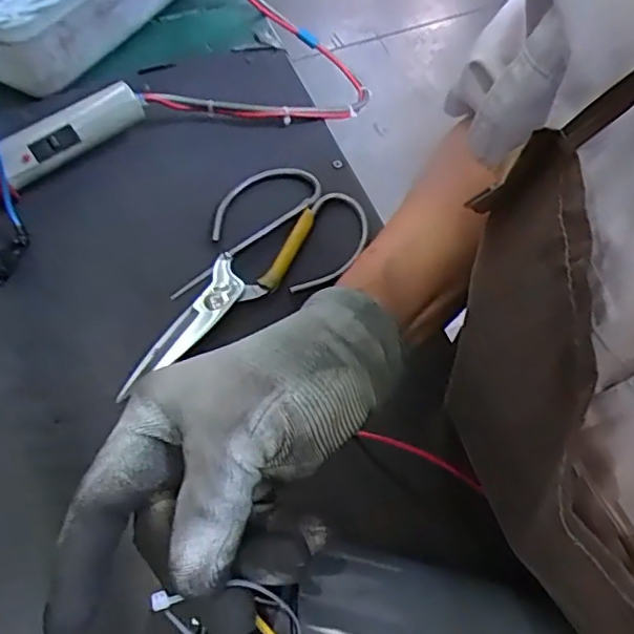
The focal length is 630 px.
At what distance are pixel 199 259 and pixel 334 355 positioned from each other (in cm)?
20.9

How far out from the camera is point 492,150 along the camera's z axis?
270 mm

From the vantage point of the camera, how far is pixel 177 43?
0.59m

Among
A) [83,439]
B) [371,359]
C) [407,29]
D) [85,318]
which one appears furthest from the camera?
[407,29]

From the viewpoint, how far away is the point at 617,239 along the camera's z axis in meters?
0.19

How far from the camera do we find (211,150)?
0.52 metres

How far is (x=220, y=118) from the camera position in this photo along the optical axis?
0.51m

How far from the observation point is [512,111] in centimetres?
25.1

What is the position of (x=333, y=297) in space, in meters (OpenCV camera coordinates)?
(0.007, -0.008, 0.271)

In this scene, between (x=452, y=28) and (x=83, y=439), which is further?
(x=452, y=28)

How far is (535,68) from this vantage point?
0.780ft

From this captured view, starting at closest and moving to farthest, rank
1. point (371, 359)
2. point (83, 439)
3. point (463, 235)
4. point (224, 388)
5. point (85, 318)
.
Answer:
point (224, 388) < point (371, 359) < point (463, 235) < point (83, 439) < point (85, 318)

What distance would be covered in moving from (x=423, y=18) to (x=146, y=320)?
204.9cm

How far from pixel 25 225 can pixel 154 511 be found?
278mm

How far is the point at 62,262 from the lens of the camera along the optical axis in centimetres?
43.6

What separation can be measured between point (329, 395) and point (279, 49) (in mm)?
418

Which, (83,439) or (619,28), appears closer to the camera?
(619,28)

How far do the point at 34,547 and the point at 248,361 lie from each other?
190 mm

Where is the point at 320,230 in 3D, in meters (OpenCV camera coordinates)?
(0.003, -0.060, 0.441)

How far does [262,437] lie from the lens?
228 millimetres

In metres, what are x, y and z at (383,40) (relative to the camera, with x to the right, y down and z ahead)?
(0.214, -0.889, 2.037)

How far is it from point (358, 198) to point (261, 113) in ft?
0.37

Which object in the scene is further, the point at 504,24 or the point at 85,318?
the point at 85,318
